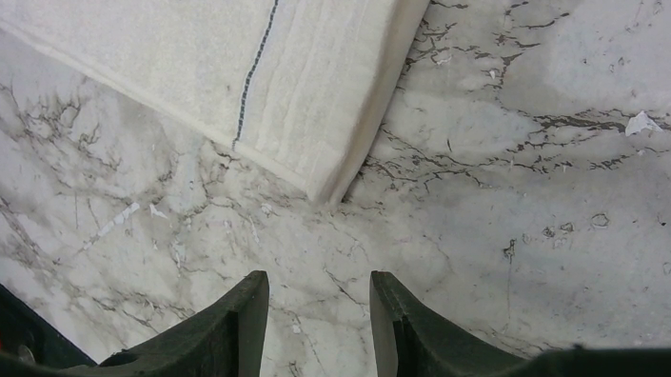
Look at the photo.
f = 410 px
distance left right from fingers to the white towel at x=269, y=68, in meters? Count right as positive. -0.028
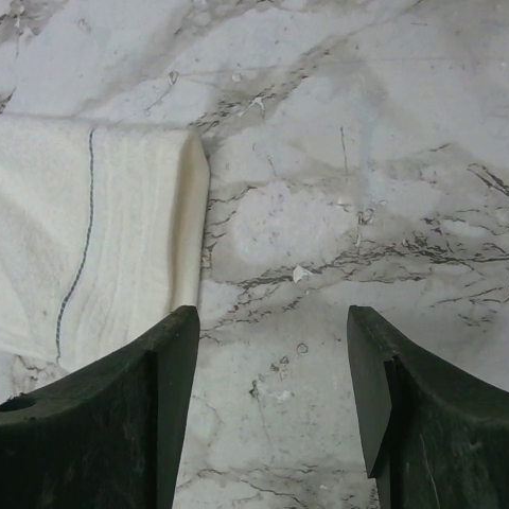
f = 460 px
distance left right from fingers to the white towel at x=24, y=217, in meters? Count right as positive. -0.171
